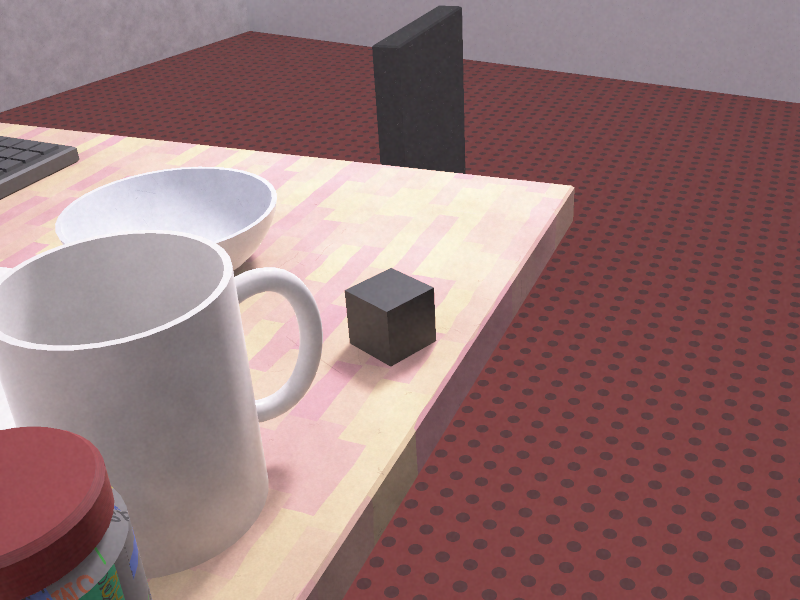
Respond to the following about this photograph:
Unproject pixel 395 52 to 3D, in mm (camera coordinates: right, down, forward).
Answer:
(-9, -516, 1871)

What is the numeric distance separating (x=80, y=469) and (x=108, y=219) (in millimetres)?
368

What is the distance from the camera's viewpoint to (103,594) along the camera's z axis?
22.8cm

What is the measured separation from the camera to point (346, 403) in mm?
428

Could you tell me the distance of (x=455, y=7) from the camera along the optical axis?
214.7 cm

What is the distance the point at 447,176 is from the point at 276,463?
330mm

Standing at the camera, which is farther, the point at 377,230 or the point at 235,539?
the point at 377,230

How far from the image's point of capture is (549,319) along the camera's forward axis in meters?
2.058

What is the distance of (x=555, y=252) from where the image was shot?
2343mm

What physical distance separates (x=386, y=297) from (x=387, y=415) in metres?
0.063

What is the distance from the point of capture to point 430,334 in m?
0.466

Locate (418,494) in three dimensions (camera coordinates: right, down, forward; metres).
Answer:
(0.033, 0.342, 1.578)

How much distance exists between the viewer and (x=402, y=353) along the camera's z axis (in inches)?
17.95

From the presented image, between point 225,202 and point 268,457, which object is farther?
point 225,202

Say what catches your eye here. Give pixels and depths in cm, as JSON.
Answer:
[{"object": "block", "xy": [391, 316], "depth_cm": 44.0}]

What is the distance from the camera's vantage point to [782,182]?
2.648m

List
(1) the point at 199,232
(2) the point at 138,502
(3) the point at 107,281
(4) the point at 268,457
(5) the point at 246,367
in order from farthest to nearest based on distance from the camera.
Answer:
(1) the point at 199,232, (4) the point at 268,457, (3) the point at 107,281, (5) the point at 246,367, (2) the point at 138,502

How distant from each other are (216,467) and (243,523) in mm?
35
